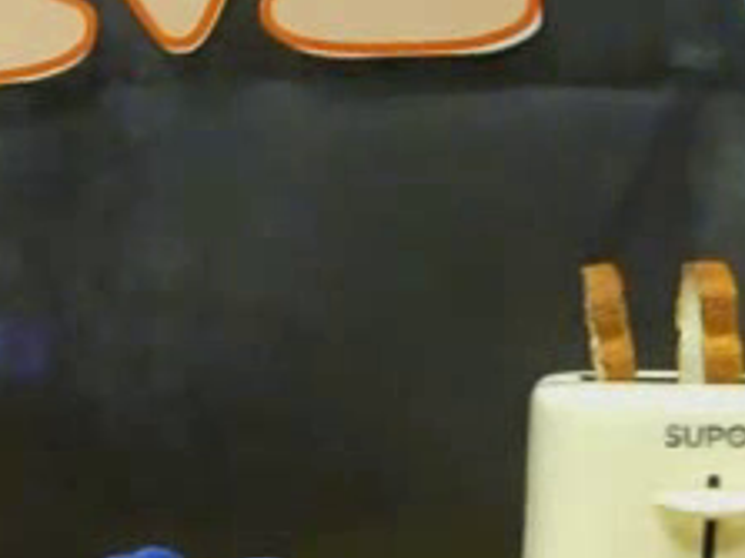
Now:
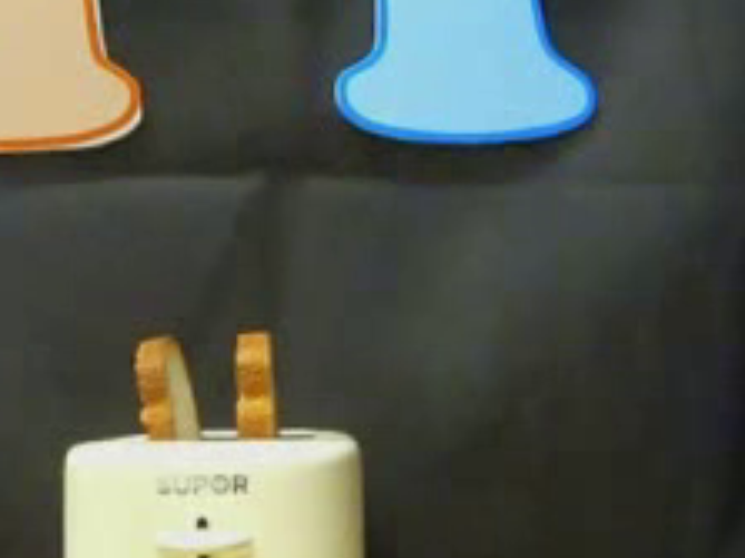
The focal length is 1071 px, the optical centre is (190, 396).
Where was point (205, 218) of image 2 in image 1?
[613, 135]
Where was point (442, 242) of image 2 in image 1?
out of view
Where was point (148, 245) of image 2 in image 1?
[551, 164]
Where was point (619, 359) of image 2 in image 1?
out of view
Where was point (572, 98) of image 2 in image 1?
out of view
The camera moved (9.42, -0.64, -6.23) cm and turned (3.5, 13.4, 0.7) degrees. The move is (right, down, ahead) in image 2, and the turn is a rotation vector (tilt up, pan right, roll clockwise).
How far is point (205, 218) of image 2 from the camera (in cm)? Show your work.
Match in image 1: (613, 135)
Lens distortion: too large to triangulate
Estimated depth ~ 67.5 cm
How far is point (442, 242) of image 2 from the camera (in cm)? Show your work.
Match in image 1: out of view, so can't triangulate
Estimated depth ~ 66.4 cm
